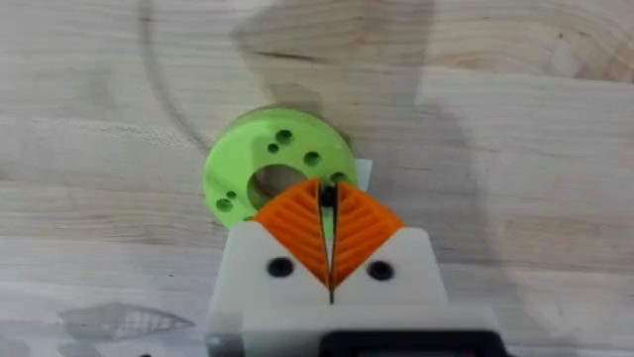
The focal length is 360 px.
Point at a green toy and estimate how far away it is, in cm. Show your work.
Pixel: (275, 137)
Opposite edges: (204, 181), (339, 136)
Size in pixels = sqrt((339 - 204)^2 + (181 - 136)^2) = 142 px
Physical size ≈ 8.0 cm
Distance = focal length * physical size / size in pixels = 360 * 8.0 / 142 = 20.3 cm
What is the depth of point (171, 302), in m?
0.283
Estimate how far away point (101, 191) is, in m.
0.231
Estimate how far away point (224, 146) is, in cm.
19.4
